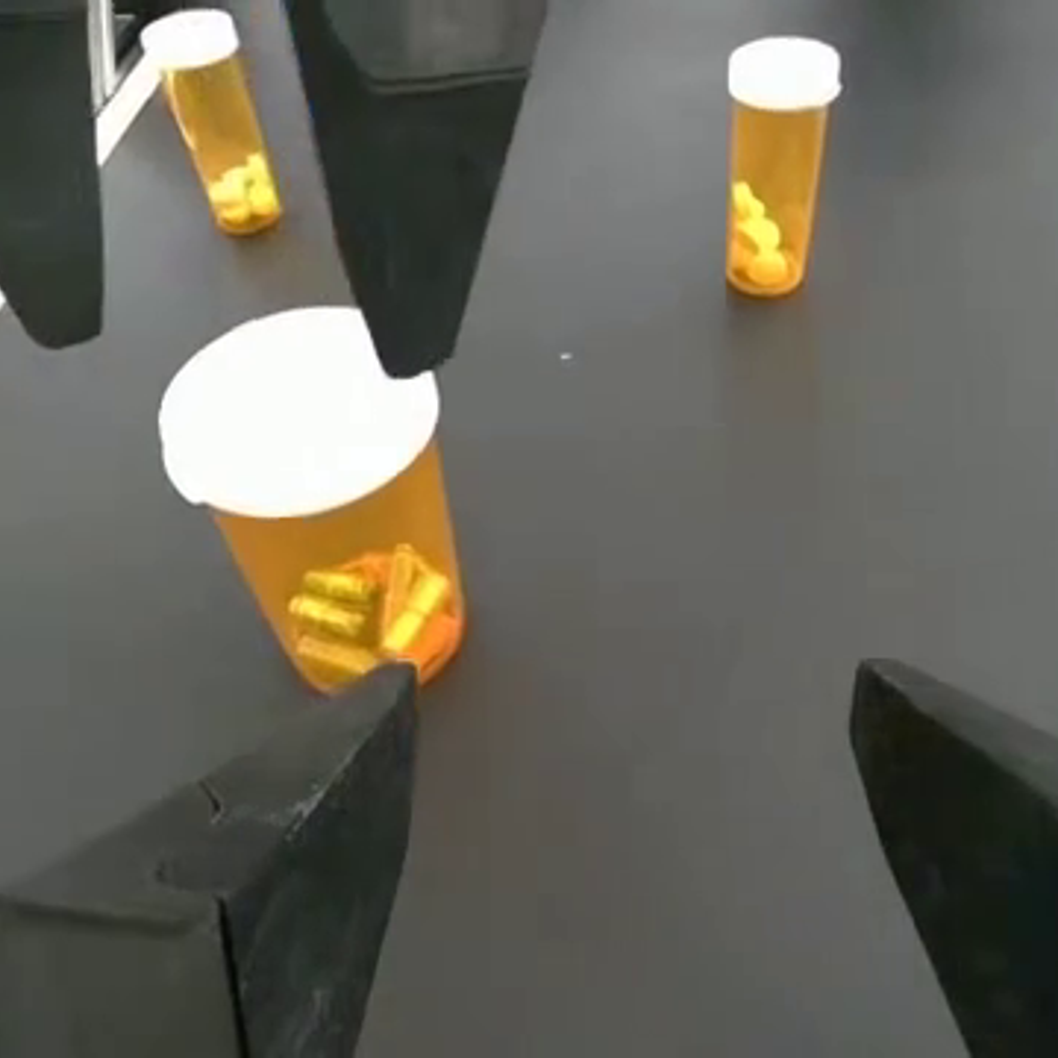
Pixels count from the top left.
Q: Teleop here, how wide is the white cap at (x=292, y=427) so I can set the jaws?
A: 4.5 cm
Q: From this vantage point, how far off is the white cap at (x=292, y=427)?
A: 15.4 cm
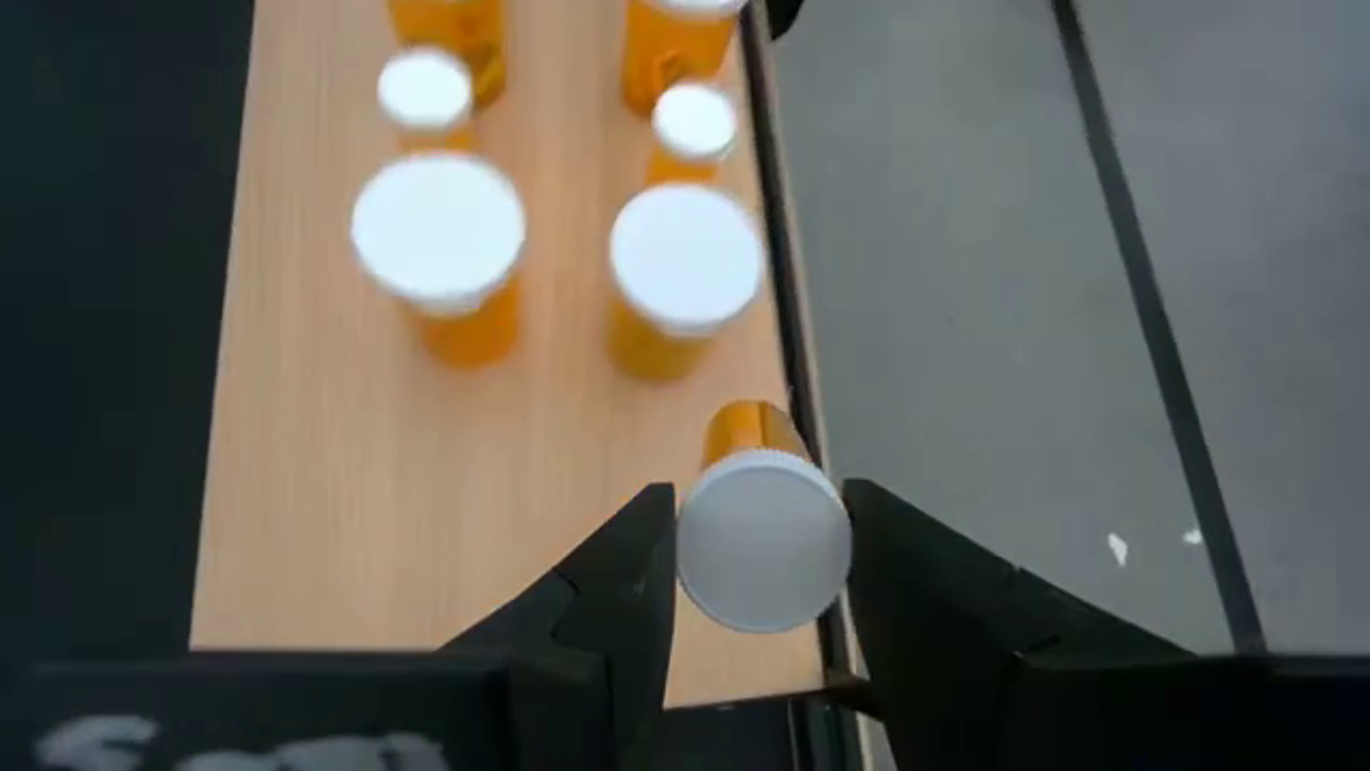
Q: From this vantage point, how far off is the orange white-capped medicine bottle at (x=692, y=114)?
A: 21.7 cm
